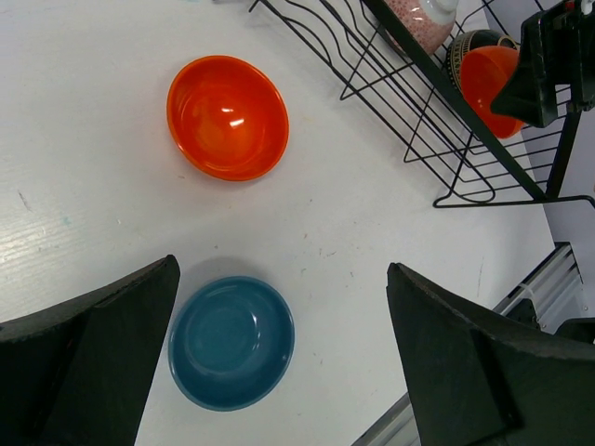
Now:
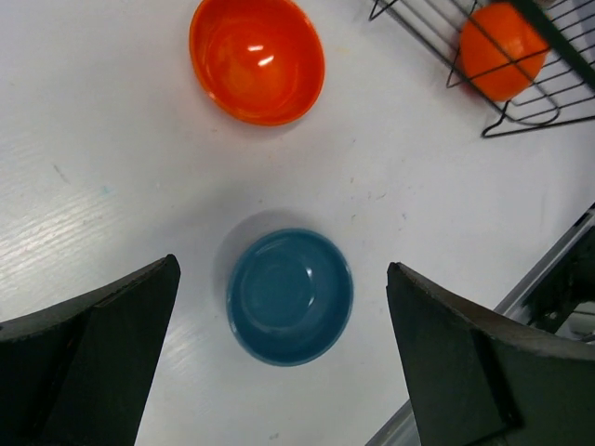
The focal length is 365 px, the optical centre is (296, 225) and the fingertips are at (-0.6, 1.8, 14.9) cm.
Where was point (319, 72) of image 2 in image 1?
[283, 138]
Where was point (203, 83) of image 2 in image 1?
[175, 135]
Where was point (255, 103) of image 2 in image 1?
[222, 158]
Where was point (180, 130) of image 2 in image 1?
[147, 174]
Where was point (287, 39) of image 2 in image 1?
[258, 106]
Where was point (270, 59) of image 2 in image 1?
[240, 121]
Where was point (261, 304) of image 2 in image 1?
[204, 346]
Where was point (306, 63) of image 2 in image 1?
[272, 129]
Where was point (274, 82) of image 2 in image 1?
[242, 141]
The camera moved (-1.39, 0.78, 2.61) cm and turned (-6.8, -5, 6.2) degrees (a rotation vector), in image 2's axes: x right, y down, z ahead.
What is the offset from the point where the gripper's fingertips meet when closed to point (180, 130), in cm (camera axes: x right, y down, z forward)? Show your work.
Same point in image 1: (147, 174)
Lens distortion: small
Without the rotation = (147, 174) rotated by (6.8, 5, -6.2) degrees = (173, 146)
Disparity in y = 146 − 130 = 16 px
Pixels from centre = 146 − 225 = -79 px
Depth = (focal length × move down − pixels from centre × move ahead) ÷ disparity = (365 × 0.78 − (-79) × 2.61) ÷ 16 = (284.7 − (-206.19)) ÷ 16 = 490.89 ÷ 16 = 30.7 cm
Right of the camera = (x − centre x) × depth ÷ focal length = (180 − 296) × 30.7 ÷ 365 = -9.8 cm
Down from the camera = (y − centre y) × depth ÷ focal length = (130 − 225) × 30.7 ÷ 365 = -8.0 cm
Offset = (right, down, depth) − fingertips = (-9.8, -8.0, 30.7) − (-0.6, 1.8, 14.9) = (-9.2, -9.8, 15.8) cm
If I closed now, would that point be between the fingertips? no
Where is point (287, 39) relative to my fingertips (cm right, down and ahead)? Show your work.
Same point in image 1: (258, 106)
Lens distortion: small, but the shift is too small to rely on once the turn is undone
Depth by eye ≈ 31.1 cm
Right of the camera ≈ -0.7 cm
Down from the camera ≈ -16.0 cm
Offset = (right, down, depth) − fingertips = (-0.7, -16.0, 31.1) − (-0.6, 1.8, 14.9) = (-0.1, -17.8, 16.2) cm
If I closed now, would that point be between the fingertips? no
